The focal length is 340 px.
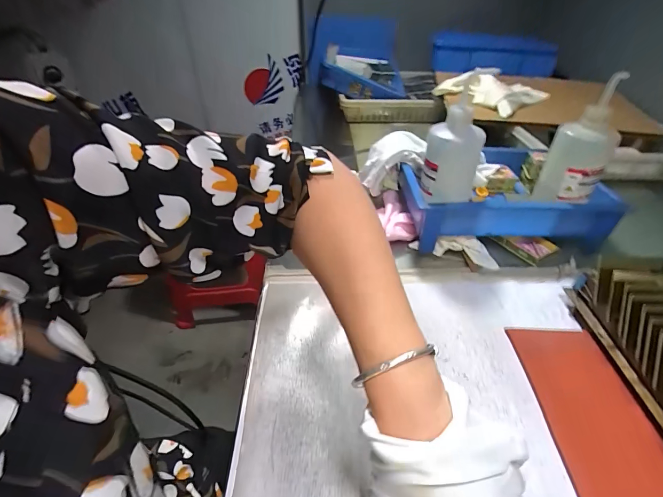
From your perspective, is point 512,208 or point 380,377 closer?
point 380,377

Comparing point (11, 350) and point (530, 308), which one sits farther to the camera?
point (530, 308)

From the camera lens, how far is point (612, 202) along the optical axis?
0.468 metres

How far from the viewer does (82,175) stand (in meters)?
0.160

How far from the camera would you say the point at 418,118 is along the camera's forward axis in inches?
39.91

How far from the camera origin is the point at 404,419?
19.3cm

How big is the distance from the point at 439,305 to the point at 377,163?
0.940 feet

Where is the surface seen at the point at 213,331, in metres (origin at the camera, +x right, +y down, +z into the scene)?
(-0.472, 0.332, 1.365)

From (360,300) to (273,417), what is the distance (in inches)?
6.82

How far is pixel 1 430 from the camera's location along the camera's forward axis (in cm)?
12.8

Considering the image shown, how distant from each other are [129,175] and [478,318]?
391 millimetres

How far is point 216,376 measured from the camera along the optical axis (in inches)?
47.93

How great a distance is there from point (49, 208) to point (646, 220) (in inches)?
30.35

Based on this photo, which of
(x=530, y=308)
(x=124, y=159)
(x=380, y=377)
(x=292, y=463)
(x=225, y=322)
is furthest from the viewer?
(x=225, y=322)

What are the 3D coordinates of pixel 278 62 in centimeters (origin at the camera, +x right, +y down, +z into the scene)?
(-23.9, -85.2, 157.8)

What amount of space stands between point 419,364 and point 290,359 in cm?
19.5

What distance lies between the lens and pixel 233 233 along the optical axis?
0.224 meters

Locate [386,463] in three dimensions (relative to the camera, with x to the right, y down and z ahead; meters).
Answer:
(0.032, 0.127, 0.198)

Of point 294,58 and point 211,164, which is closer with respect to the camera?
point 211,164

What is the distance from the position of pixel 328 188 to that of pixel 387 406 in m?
0.151

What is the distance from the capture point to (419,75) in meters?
1.218

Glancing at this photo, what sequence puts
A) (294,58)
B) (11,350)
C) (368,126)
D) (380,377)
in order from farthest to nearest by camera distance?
(294,58) > (368,126) > (380,377) > (11,350)

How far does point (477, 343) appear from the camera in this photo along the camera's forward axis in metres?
0.387
